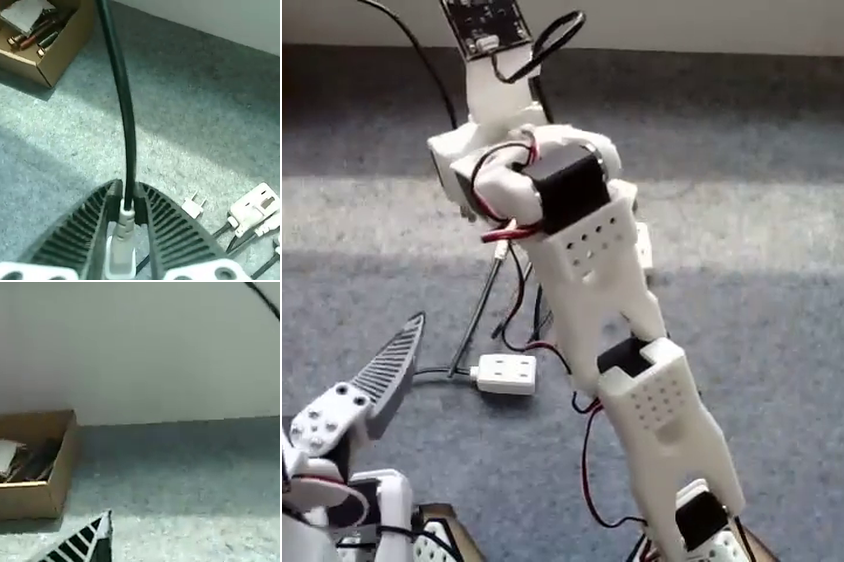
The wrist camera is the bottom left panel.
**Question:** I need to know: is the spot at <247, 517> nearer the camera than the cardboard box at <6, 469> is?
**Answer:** yes

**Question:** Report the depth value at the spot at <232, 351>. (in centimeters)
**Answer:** 54.0

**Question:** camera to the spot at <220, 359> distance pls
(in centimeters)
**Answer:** 54.8

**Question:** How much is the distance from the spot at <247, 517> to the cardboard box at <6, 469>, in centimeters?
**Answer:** 28.3

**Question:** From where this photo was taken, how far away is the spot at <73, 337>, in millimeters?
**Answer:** 551

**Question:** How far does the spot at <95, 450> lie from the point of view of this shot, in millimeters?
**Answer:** 567

